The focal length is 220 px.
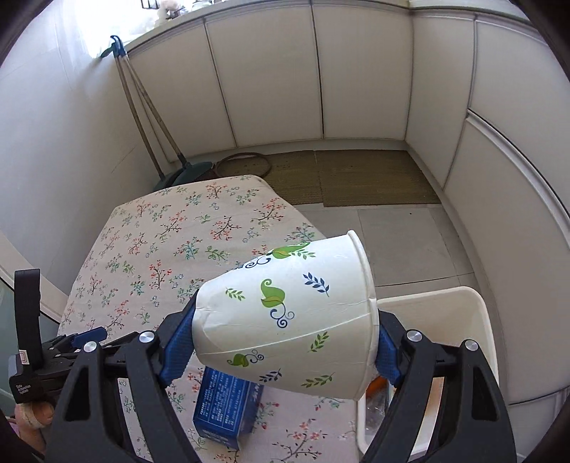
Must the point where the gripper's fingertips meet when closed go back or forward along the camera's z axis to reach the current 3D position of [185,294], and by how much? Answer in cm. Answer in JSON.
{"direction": "forward", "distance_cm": 18.5}

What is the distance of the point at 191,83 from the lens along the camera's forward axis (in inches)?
27.50

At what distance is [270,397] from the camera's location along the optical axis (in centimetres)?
20.9

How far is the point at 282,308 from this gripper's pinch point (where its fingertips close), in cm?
4.4

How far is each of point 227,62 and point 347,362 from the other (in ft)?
3.108

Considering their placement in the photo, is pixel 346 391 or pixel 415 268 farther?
pixel 415 268

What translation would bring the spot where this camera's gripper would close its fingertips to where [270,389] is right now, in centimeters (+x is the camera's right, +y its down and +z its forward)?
(-1.3, 14.8, 8.7)

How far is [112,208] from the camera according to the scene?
2.123ft

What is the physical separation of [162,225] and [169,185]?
0.537 metres

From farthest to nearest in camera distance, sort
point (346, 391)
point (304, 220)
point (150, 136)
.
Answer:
point (150, 136)
point (304, 220)
point (346, 391)

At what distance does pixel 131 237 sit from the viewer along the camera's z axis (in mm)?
408

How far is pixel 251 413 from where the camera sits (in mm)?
189

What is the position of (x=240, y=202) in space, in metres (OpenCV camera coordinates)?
(-0.079, -0.066, 0.426)

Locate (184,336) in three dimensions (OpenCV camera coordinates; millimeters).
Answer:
(-41, 43, 81)

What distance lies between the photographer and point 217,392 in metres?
0.185

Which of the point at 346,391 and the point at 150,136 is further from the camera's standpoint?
the point at 150,136

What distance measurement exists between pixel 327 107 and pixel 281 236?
27.87 inches

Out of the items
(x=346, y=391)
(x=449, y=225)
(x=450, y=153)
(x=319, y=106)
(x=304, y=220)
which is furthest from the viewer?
(x=319, y=106)

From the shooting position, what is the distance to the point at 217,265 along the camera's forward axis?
1.125 feet

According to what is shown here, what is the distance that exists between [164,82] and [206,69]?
205 mm

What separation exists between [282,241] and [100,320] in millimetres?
387

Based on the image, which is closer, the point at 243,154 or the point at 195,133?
the point at 195,133

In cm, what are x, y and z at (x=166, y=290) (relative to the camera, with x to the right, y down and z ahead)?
(-19.0, 9.2, 32.3)

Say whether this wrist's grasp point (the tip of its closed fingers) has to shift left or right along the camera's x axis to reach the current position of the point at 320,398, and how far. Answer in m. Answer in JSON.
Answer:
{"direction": "right", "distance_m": 0.045}

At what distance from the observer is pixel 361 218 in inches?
27.66

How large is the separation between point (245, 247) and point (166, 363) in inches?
11.71

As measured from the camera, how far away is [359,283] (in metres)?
0.086
